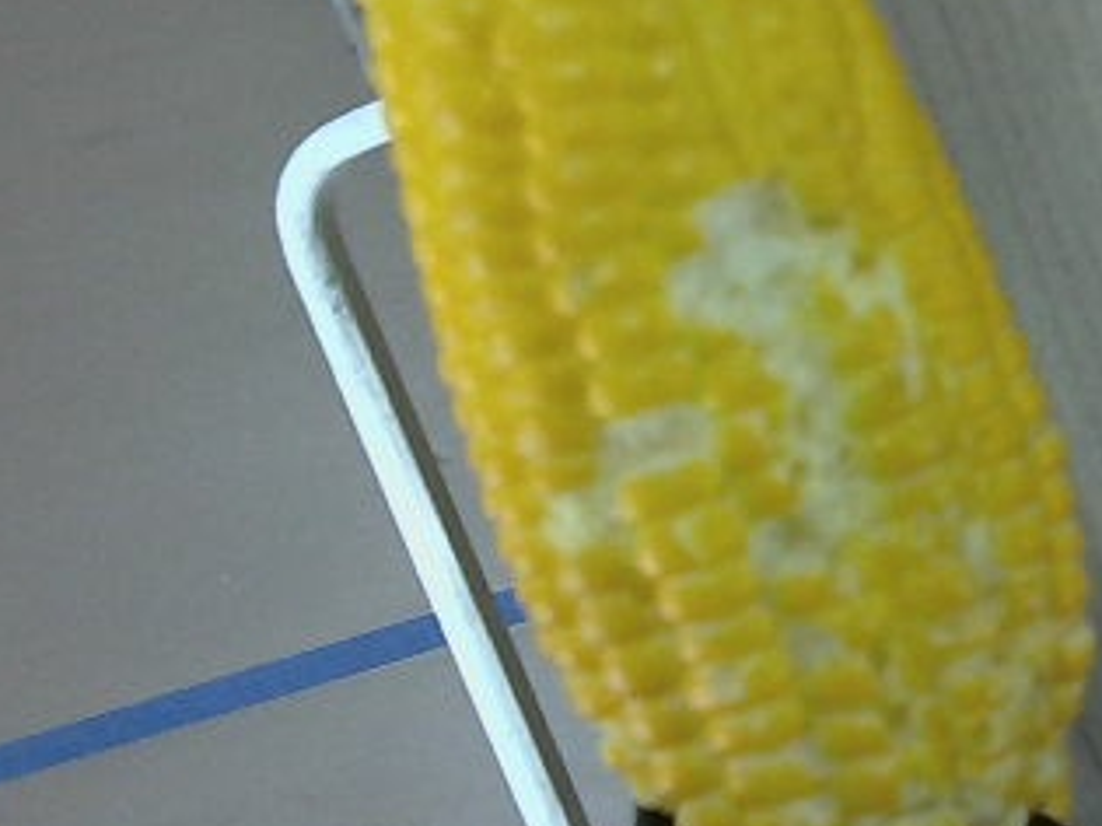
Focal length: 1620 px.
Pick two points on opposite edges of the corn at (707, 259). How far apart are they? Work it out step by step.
Physical size ≈ 4.6 cm
Endpoints: (439, 363), (949, 167)
Apparent size = √((949 - 439)² + (363 - 167)²) = 546 px
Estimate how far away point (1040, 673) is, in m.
0.131
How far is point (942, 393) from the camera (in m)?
0.128
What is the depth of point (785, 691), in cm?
12.1
